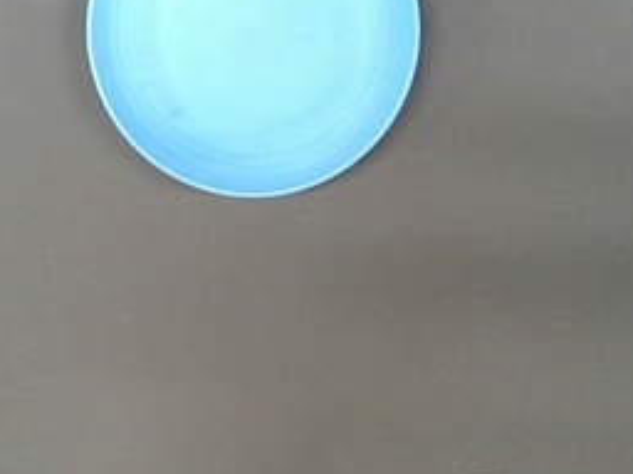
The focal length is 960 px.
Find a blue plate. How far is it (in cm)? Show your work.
Location: (253, 18)
Edges: (87, 29), (419, 29)
Size in pixels = 419 − 87 = 332 px
Physical size ≈ 19.9 cm
Depth = focal length × physical size / size in pixels = 960 × 19.9 / 332 = 57.5 cm
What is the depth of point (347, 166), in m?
0.59
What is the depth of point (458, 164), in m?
0.61
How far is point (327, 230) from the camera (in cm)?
61.9
